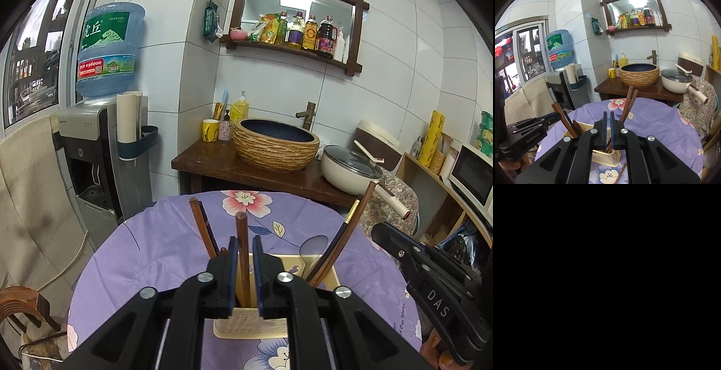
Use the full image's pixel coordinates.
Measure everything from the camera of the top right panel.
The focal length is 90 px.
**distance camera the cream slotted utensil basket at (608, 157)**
0.154m

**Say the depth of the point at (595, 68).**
0.830m

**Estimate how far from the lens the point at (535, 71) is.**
0.755m

